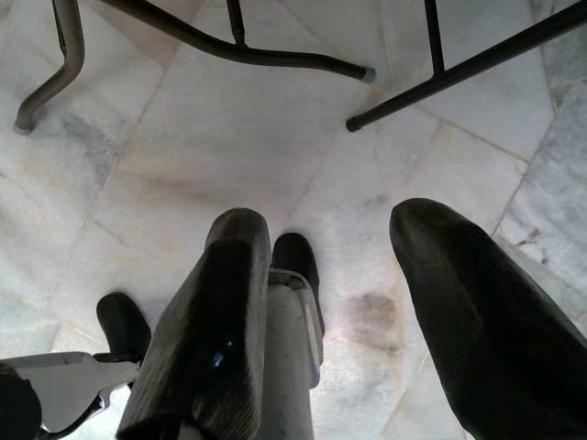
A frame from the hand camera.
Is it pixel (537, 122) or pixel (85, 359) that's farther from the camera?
pixel (537, 122)

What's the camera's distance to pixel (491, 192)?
62.3 centimetres

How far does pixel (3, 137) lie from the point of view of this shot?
66.4 centimetres

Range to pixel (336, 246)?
62.9 centimetres

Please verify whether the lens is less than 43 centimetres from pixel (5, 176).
no

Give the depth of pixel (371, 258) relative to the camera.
62.5 centimetres

